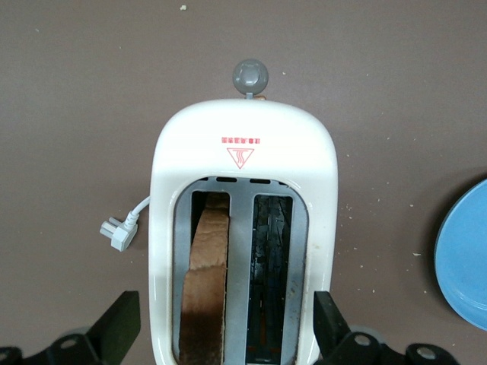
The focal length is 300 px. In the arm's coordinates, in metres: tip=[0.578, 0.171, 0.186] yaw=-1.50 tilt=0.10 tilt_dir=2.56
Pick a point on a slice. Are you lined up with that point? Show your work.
Slice: pixel (206, 282)
Where the gripper would land: (227, 297)
Error right in the image: about -0.007 m
Error up in the image: about 0.021 m
Image right, in the arm's axes = (cos(yaw), sin(yaw)) = (cos(-1.50), sin(-1.50)) = (0.071, -0.997)
Image up, in the arm's axes = (-sin(yaw), cos(yaw)) = (0.997, 0.071)
Move = error right * image right + error up * image up = -0.007 * (0.071, -0.997) + 0.021 * (0.997, 0.071) = (0.020, 0.008) m
New position = tip + move = (0.578, 0.171) + (0.020, 0.008) = (0.598, 0.179) m
Distance to move = sqrt(0.020^2 + 0.008^2) = 0.022 m
Lined up (within 0.02 m)? 0.022 >= 0.02, so no
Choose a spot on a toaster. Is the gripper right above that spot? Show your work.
Toaster: pixel (243, 175)
Where the gripper would land: (227, 297)
Error right in the image: about 0.008 m
Error up in the image: about 0.064 m
Image right, in the arm's axes = (cos(yaw), sin(yaw)) = (cos(-1.50), sin(-1.50)) = (0.071, -0.997)
Image up, in the arm's axes = (-sin(yaw), cos(yaw)) = (0.997, 0.071)
Move = error right * image right + error up * image up = 0.008 * (0.071, -0.997) + 0.064 * (0.997, 0.071) = (0.064, -0.003) m
New position = tip + move = (0.578, 0.171) + (0.064, -0.003) = (0.642, 0.168) m
Distance to move = sqrt(0.064^2 + (-0.003)^2) = 0.064 m
Lined up (within 0.02 m)? 0.064 >= 0.02, so no
